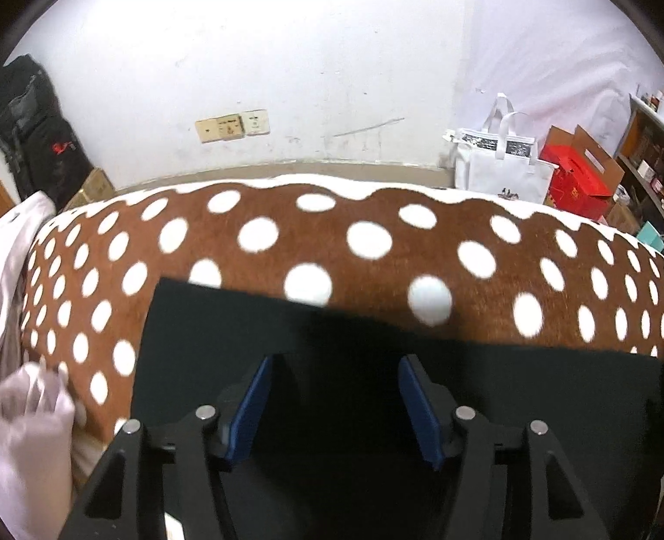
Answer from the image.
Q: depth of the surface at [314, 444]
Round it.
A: Roughly 11 centimetres from the viewpoint.
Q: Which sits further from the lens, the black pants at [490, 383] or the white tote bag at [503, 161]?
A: The white tote bag, by depth.
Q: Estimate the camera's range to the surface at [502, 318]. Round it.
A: I'd say 13 centimetres.
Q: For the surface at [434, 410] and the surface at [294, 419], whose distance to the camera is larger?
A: Farther: the surface at [294, 419]
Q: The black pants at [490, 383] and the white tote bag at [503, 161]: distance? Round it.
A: My estimate is 65 centimetres.
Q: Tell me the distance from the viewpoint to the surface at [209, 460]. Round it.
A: 5 centimetres from the camera.
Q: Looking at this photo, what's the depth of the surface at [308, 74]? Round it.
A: Roughly 61 centimetres from the viewpoint.
